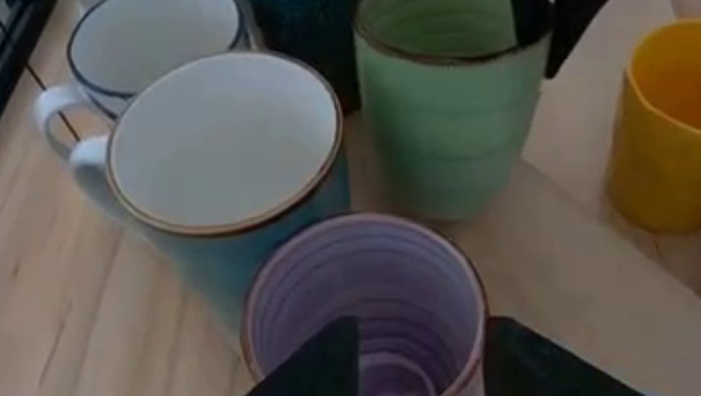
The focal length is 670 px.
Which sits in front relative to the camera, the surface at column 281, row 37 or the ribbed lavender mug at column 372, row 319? the ribbed lavender mug at column 372, row 319
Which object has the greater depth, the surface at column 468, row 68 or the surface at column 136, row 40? the surface at column 136, row 40
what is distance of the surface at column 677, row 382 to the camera about 11.7 in
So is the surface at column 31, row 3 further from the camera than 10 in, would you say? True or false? true
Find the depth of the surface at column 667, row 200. about 14.7 in
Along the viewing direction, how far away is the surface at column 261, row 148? about 10.1 in
